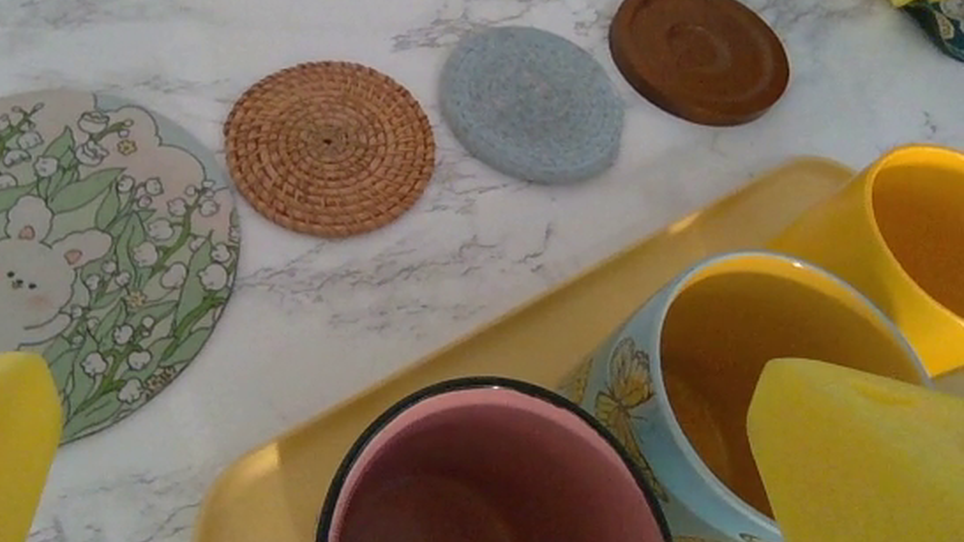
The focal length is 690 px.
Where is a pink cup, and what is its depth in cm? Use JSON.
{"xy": [495, 518], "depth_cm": 26.0}
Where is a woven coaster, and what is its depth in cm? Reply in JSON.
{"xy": [331, 147], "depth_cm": 35.4}
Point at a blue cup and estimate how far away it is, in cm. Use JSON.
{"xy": [717, 376], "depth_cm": 28.0}
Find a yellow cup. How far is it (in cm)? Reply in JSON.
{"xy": [911, 233], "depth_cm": 29.8}
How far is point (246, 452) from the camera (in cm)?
26.5
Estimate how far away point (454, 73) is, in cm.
39.0
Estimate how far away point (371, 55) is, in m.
0.397
